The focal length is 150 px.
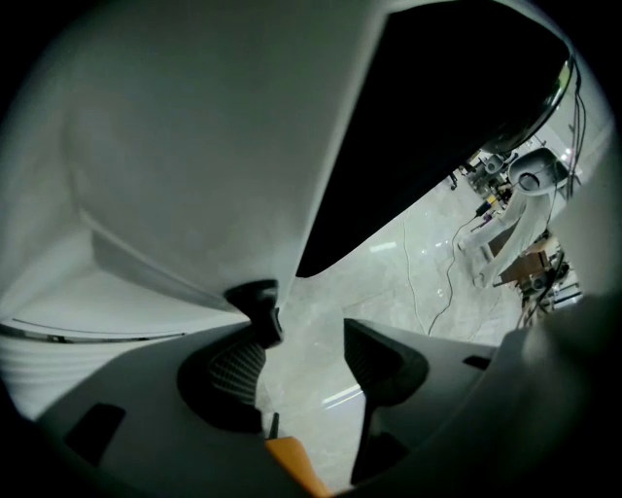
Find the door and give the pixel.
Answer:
(193, 146)

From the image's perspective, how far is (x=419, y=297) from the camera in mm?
684

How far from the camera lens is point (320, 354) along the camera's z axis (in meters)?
0.517

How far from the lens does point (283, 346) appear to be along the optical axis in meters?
0.508

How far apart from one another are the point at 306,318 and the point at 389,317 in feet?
1.326

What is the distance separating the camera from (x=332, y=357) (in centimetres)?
52.0

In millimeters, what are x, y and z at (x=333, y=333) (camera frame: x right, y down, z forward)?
(99, 356, 561)

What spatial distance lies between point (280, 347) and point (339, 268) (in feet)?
1.392

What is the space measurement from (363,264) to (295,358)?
1.719 feet

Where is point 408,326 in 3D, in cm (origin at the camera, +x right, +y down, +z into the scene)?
(50.5, 40.0, 61.7)

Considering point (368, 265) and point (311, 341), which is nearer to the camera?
point (311, 341)

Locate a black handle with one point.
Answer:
[256, 298]

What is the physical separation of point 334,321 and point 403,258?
1.742ft

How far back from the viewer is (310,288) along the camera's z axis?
0.620m

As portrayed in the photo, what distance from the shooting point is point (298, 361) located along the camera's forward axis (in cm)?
49.4

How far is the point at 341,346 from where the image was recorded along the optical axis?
54.3cm

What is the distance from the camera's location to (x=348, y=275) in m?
0.668

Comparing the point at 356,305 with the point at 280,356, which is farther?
the point at 356,305
